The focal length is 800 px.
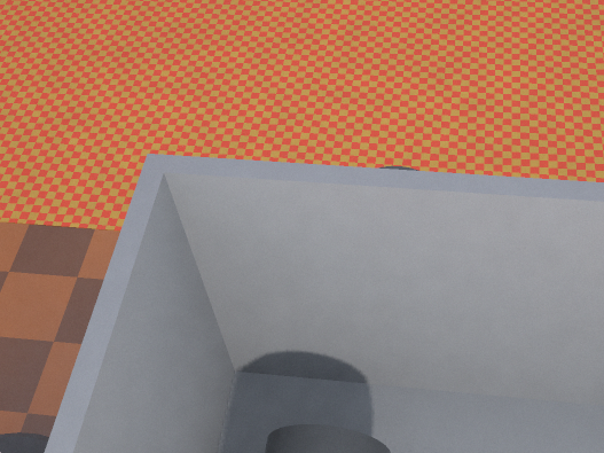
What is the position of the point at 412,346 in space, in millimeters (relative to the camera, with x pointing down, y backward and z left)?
(75, -492, -68)

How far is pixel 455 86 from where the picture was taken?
5.208 feet

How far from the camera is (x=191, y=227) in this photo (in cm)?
42.0

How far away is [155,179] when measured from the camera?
38.3 centimetres

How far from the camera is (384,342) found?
1.615ft

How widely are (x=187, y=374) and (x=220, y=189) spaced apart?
0.118 metres

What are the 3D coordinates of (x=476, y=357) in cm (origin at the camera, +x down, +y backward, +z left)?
(8.1, -49.0, -10.8)

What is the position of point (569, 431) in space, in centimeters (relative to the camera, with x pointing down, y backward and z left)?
(13.4, -51.2, -17.5)

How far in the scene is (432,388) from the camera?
1.758 feet

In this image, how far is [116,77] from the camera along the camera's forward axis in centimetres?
168.5

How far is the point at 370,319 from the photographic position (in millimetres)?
471

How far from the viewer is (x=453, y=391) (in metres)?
0.535

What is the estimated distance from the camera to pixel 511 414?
52.2cm

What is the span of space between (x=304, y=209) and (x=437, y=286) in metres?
0.092
